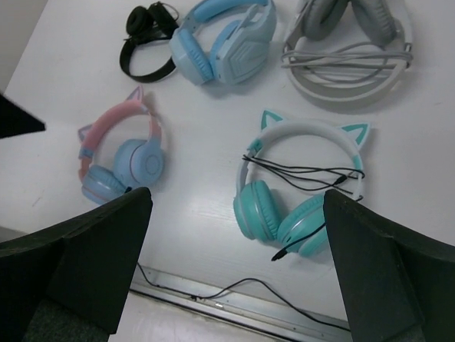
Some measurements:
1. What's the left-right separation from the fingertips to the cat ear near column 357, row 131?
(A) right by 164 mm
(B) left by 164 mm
A
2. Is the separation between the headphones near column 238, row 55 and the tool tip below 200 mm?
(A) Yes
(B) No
B
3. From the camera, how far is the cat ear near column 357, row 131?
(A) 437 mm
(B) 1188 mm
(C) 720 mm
A
